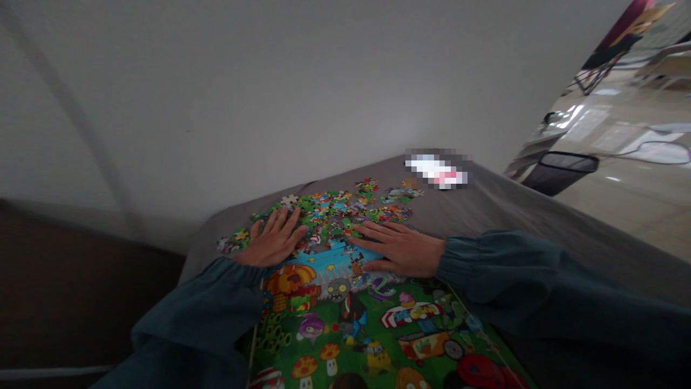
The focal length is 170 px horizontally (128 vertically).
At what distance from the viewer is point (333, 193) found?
16.84 inches

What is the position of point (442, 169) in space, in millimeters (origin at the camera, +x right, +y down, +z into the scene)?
(220, -83, 416)

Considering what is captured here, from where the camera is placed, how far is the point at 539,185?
1.07 m

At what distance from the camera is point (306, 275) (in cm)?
28.2

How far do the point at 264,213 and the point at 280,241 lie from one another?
0.15 meters

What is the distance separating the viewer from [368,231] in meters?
0.31

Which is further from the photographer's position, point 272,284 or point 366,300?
point 272,284

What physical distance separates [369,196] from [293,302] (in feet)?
0.93

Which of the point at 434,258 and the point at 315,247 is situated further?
the point at 315,247

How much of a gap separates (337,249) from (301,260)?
6.7cm

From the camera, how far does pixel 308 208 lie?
40.6cm

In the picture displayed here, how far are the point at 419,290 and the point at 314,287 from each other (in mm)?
154

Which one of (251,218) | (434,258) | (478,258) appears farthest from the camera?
(251,218)

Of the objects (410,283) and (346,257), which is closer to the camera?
(410,283)

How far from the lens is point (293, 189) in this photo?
467 millimetres

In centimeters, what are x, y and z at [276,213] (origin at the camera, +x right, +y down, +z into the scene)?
(-16.6, 5.3, 39.1)

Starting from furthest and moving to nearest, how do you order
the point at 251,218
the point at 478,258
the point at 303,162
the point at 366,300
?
the point at 303,162, the point at 251,218, the point at 366,300, the point at 478,258

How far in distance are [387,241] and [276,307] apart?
207 mm

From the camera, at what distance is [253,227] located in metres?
0.37

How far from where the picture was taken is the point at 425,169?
0.44 metres

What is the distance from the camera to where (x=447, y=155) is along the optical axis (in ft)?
1.58

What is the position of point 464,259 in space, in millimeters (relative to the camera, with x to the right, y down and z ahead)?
(124, 93, 189)

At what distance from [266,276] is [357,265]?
0.513 ft
